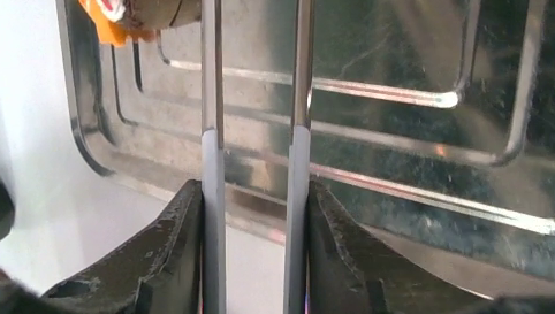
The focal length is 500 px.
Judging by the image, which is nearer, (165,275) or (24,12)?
(165,275)

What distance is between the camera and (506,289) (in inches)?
8.33

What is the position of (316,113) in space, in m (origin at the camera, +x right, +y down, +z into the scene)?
(0.018, -0.022, 0.242)

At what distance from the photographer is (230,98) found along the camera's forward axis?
0.890ft

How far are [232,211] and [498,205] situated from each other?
0.479 feet

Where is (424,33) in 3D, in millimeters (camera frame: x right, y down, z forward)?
(60, -50, 202)

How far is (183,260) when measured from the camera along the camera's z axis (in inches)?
3.47

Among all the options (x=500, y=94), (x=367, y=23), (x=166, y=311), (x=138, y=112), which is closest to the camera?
(x=166, y=311)

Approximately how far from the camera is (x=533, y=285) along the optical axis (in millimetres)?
206

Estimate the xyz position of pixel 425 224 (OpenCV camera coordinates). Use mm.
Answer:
(66, 30, 226)

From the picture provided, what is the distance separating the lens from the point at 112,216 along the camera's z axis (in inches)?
14.66

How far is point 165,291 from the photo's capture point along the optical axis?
7.3cm

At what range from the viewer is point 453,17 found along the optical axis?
0.19 metres

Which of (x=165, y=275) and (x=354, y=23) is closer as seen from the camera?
(x=165, y=275)

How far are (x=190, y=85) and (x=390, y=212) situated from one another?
13.3cm

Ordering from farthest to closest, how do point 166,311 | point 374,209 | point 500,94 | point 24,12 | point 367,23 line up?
point 24,12, point 374,209, point 367,23, point 500,94, point 166,311

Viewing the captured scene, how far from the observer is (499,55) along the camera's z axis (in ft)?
0.62

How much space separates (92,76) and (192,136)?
0.313 ft

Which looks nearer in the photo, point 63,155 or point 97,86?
point 97,86

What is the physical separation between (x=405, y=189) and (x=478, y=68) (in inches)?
2.45

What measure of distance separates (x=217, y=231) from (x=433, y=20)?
0.13 metres

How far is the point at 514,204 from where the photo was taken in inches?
7.91

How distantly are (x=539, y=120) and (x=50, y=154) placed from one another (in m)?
0.35
